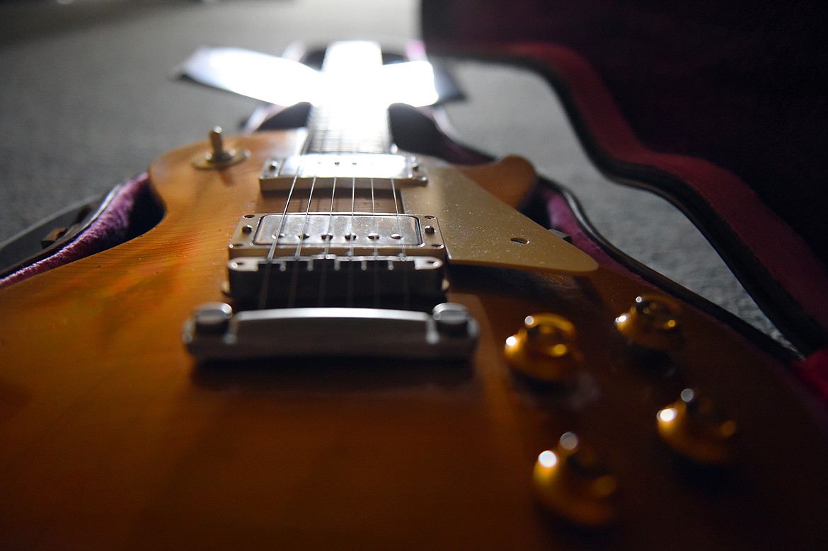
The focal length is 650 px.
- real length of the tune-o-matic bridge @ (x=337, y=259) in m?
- 0.08 meters
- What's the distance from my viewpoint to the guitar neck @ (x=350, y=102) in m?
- 0.47 meters
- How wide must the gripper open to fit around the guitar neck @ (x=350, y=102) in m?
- 0.05 meters
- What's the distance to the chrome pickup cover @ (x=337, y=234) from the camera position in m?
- 0.28 meters
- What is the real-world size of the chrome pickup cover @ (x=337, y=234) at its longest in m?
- 0.09 meters
